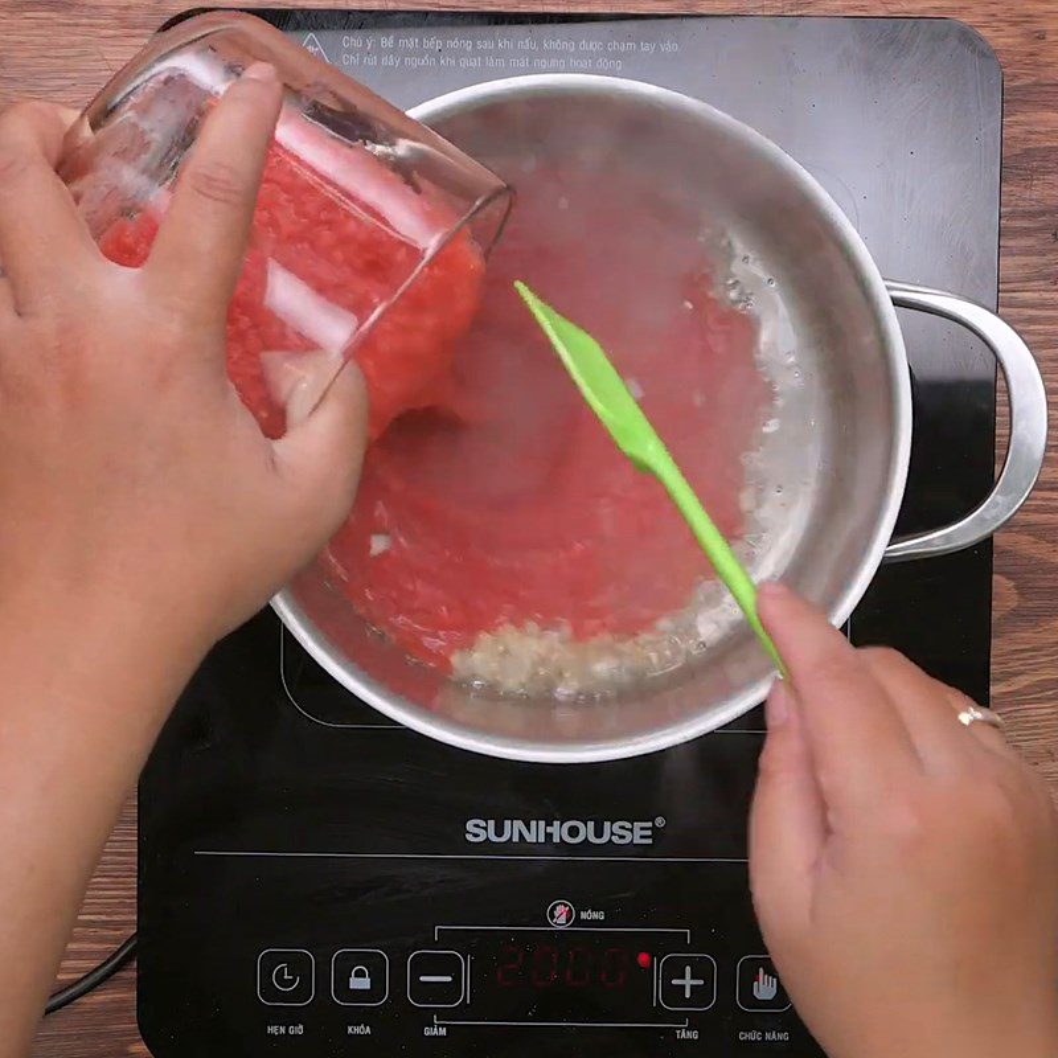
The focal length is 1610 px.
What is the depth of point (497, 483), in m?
0.571
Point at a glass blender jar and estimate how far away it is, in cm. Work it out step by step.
Pixel: (314, 218)
Edge pixels: (115, 76), (464, 329)
Span in pixels = √((464 - 115)² + (329 - 76)²) = 431 px
True span ≈ 12.2 cm
Depth = focal length × true span / span in pixels = 1610 × 12.2 / 431 = 45.6 cm
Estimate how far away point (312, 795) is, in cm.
56.4
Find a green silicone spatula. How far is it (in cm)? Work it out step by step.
Pixel: (644, 447)
Edge pixels: (523, 283), (784, 672)
Span in pixels = √((784 - 523)² + (672 - 283)²) = 468 px
True span ≈ 14.3 cm
Depth = focal length × true span / span in pixels = 1610 × 14.3 / 468 = 49.2 cm
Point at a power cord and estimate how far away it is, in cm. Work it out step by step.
Pixel: (93, 977)
Edge pixels: (45, 1013), (135, 944)
Span in pixels = √((135 - 45)² + (1013 - 944)²) = 113 px
True span ≈ 4.0 cm
Depth = focal length × true span / span in pixels = 1610 × 4.0 / 113 = 57.0 cm
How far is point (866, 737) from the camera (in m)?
0.440
